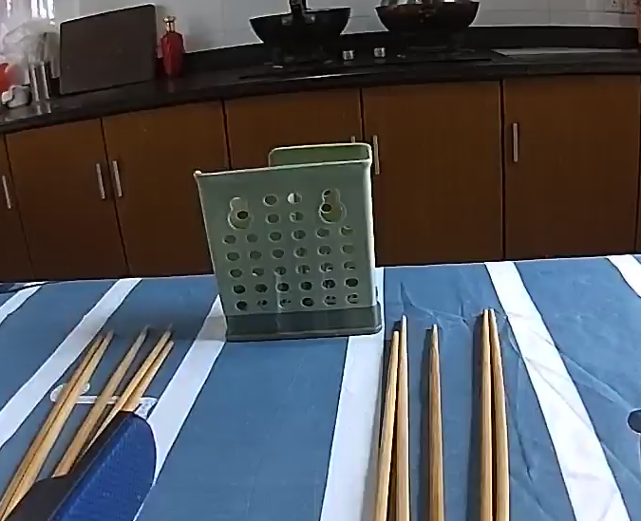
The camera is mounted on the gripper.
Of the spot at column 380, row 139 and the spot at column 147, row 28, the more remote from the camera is the spot at column 147, row 28.
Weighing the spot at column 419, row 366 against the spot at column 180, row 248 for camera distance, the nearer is the spot at column 419, row 366.
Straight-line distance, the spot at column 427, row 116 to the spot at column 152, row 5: 124 centimetres.
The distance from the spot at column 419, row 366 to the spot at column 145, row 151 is 143 centimetres.
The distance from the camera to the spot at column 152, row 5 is 207 centimetres.
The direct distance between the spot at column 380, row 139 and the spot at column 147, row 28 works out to 109 centimetres.
